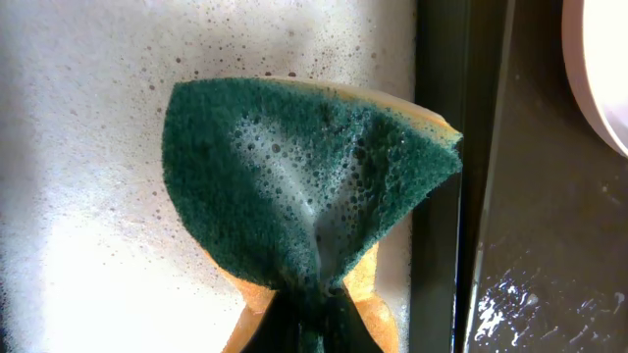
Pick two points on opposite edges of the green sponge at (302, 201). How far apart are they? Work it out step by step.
Physical span ≈ 5.2 cm
Opposite edges: (287, 287), (323, 86)
Span in the image = √((323 − 287)² + (287 − 86)²) = 204 px
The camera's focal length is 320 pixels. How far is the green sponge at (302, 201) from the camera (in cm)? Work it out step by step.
Depth = focal length × physical span ÷ span in the image = 320 × 5.2 ÷ 204 = 8.2 cm
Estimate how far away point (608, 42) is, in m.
0.153
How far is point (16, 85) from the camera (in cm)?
12.4
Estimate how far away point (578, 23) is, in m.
0.131
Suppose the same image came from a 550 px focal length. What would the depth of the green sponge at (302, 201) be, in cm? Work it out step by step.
Depth = focal length × physical span ÷ span in the image = 550 × 5.2 ÷ 204 = 14.0 cm
